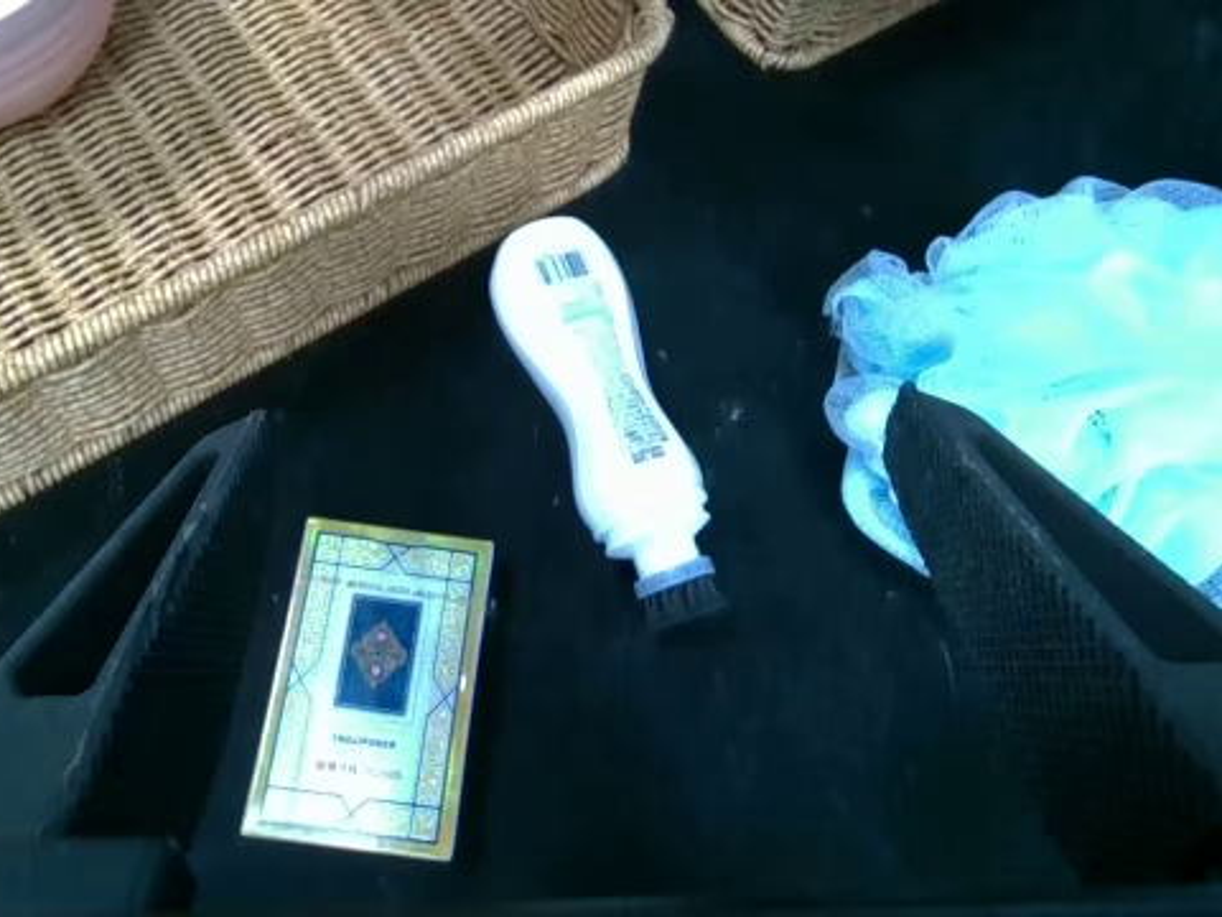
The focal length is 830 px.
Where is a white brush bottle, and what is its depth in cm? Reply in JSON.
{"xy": [594, 406], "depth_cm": 27.3}
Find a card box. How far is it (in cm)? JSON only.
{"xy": [375, 686], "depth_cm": 25.0}
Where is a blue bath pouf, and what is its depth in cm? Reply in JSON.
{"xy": [1095, 332], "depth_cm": 22.3}
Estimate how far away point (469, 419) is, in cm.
30.4
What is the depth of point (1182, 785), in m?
0.068
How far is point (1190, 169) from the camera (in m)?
0.375
